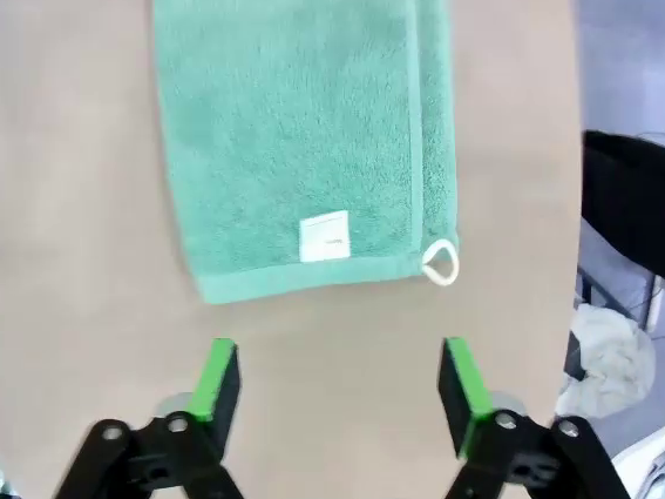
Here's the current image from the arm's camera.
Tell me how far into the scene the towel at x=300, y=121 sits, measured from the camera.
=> approximately 253 mm
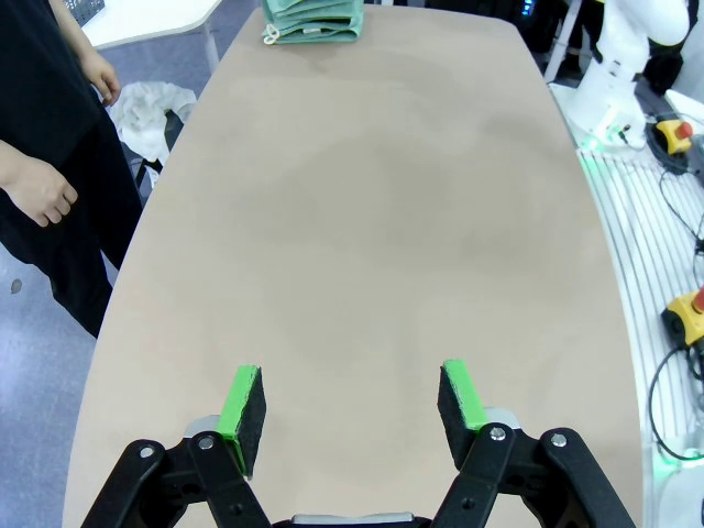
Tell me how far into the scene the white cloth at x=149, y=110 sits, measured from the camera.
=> approximately 1202 mm
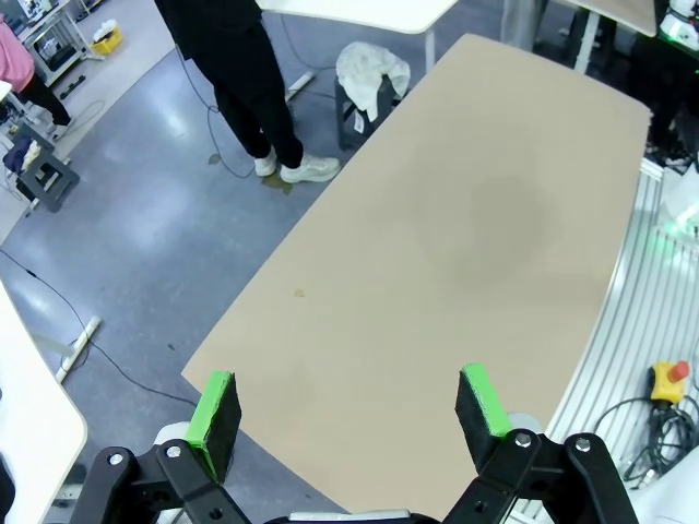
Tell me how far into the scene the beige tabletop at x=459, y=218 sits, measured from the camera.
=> approximately 748 mm
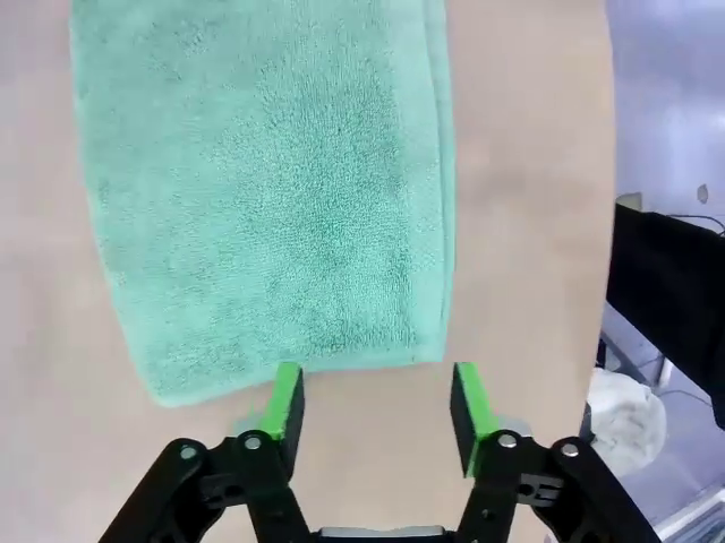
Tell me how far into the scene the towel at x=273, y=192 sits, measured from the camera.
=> approximately 182 mm
